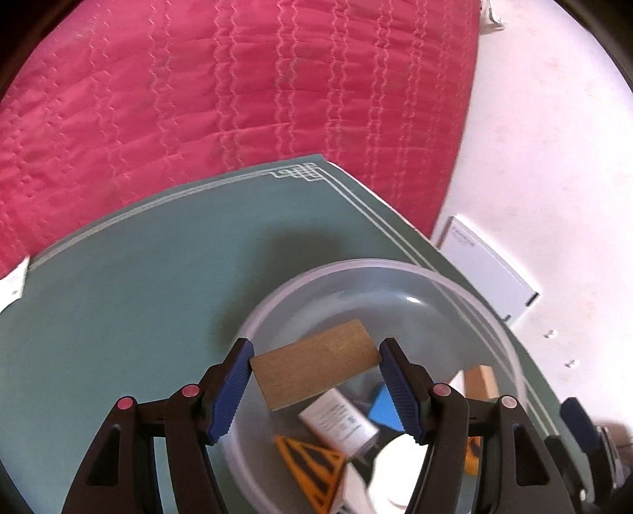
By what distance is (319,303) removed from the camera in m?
0.189

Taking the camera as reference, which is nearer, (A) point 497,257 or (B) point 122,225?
(B) point 122,225

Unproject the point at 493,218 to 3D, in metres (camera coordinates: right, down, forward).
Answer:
(0.567, -0.191, 0.621)

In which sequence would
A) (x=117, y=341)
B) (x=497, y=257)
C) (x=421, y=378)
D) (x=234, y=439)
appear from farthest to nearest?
(x=497, y=257)
(x=117, y=341)
(x=234, y=439)
(x=421, y=378)

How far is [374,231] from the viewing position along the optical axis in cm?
29.2

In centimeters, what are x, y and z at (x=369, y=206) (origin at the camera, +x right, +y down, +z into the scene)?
(7.2, -9.9, 32.7)

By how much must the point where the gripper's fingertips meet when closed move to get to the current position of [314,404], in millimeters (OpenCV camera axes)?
(-2, 43, 5)

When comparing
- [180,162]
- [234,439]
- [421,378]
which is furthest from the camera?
[180,162]

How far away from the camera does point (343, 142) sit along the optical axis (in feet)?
1.443

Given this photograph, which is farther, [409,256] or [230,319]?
[409,256]

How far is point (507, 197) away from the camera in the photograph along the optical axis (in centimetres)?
54.8

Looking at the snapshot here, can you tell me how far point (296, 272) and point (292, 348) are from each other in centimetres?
13.2

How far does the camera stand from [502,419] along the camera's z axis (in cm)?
5.1

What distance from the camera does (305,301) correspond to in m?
0.182

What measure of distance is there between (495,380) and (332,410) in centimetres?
14.1

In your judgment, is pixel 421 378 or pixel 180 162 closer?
pixel 421 378

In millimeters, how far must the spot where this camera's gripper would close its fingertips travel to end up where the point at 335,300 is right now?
68

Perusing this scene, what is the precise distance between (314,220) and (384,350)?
0.717 feet

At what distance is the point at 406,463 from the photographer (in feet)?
0.358

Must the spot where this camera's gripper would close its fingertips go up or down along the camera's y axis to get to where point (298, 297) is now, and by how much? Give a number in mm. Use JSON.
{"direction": "up", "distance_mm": 20}

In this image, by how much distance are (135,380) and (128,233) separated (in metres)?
0.219

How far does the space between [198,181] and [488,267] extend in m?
0.851

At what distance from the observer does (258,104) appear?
32.0 centimetres

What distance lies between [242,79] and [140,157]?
0.670 feet

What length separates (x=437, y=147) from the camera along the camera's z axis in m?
0.552

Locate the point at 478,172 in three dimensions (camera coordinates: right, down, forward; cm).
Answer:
(51.1, -33.6, 60.1)

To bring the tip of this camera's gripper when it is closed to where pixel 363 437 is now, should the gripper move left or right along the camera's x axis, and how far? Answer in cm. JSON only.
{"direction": "right", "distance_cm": 2.7}
